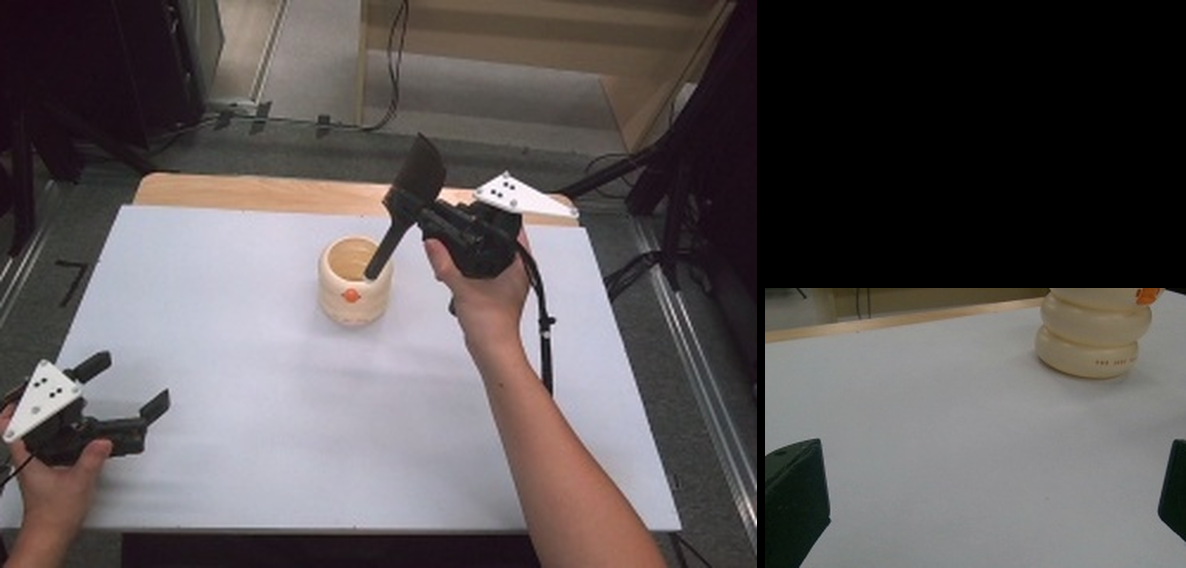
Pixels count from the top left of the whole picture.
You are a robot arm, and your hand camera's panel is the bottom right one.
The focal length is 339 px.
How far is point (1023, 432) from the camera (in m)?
0.260
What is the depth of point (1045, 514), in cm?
19.7
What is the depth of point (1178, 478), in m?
0.089
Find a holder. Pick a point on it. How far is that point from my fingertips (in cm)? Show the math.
Where the fingertips would meet: pixel (987, 451), depth ≈ 11.2 cm
Holder: pixel (1101, 323), depth ≈ 29.4 cm
Forward = object depth − fingertip depth = 29.4 − 11.2 = 18.2 cm
Right of the fingertips ≈ 11.6 cm
Down from the fingertips ≈ -10.9 cm
Distance = √(forward² + right² + down²) = √(18.2² + 11.6² + (-10.9)²) = 24.2 cm
